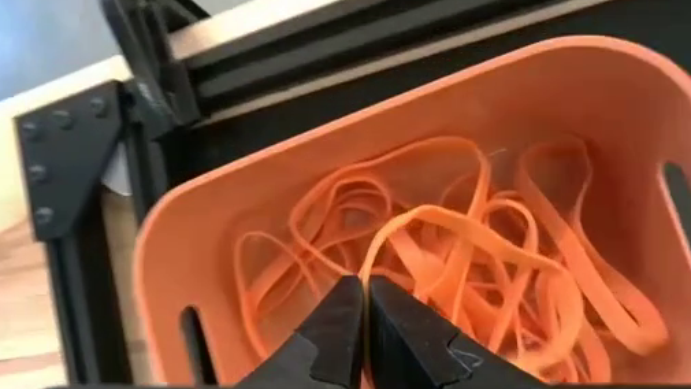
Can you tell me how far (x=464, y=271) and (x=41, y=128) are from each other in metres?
0.194

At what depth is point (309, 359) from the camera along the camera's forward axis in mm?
63

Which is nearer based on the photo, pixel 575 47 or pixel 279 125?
pixel 575 47

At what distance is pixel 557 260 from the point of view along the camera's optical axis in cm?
14.3

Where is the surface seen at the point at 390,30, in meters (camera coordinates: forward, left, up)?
(0.163, -0.016, 0.059)

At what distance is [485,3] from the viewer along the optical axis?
155mm

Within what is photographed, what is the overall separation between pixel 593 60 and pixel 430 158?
0.058 meters

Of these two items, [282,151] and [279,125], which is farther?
[279,125]

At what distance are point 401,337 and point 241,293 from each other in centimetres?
10.8

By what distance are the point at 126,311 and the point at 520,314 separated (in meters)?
0.176

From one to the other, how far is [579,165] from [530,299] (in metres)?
0.048

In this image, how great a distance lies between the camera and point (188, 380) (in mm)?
144

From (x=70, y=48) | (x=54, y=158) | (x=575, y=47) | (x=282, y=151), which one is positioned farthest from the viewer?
(x=70, y=48)

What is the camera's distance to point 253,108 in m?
0.193

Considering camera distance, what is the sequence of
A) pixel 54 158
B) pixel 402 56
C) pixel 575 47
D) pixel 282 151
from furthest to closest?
pixel 54 158 → pixel 402 56 → pixel 282 151 → pixel 575 47

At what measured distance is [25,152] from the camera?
19.9 centimetres

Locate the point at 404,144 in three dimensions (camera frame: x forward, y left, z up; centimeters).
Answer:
(14.8, -1.9, 1.6)

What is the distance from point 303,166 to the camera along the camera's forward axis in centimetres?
14.6

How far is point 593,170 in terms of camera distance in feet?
0.488

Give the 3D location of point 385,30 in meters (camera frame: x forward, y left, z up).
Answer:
(0.164, -0.014, 0.059)

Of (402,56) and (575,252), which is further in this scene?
(402,56)

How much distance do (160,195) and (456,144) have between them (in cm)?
12.2

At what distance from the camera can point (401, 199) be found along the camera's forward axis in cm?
16.2
